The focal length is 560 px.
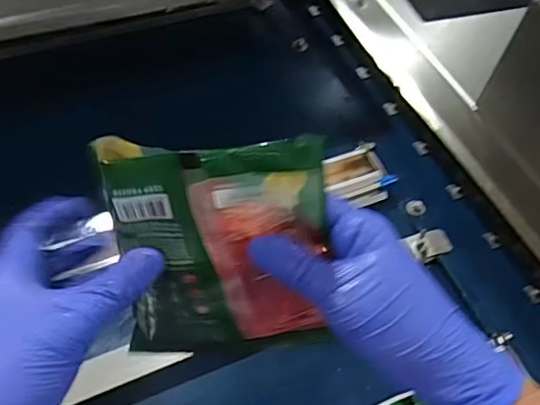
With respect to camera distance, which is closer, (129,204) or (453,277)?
(129,204)

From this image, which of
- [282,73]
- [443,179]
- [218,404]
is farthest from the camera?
[282,73]

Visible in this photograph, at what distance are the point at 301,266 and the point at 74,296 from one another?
10.8 centimetres

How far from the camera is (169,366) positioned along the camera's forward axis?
45.7cm

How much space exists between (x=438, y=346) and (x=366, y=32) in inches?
19.89

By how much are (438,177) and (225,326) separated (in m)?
0.371

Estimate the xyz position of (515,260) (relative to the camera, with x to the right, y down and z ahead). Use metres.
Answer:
(0.243, 0.058, 0.556)

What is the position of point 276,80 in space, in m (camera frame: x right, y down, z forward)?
(0.008, -0.159, 0.728)

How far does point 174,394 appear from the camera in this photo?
1.460ft

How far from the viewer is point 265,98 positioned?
0.747 meters

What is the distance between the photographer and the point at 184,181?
0.257 metres

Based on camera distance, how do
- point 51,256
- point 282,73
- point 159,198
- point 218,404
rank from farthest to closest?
point 282,73
point 218,404
point 51,256
point 159,198

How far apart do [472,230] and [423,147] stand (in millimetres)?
112

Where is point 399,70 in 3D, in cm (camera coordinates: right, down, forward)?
(15.1, -15.4, 65.5)

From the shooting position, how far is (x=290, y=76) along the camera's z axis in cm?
71.7

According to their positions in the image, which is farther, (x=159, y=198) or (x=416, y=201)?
(x=416, y=201)

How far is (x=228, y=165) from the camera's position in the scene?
9.85 inches

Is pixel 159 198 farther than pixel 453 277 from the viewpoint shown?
No

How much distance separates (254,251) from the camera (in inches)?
11.01

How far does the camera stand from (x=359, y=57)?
68.9 cm

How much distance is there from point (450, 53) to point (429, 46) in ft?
0.090

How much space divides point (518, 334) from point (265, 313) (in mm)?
307

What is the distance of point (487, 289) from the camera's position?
1.712 feet
